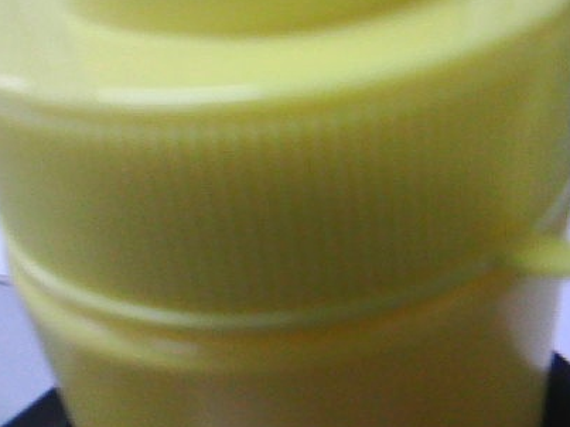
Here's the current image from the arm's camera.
| front-most of the point at (79,284), the point at (555,235) | the point at (79,284) |
| distance camera to the point at (514,181) | 7 cm |
| the point at (280,109) compared to the point at (526,30), nearer | the point at (280,109) |
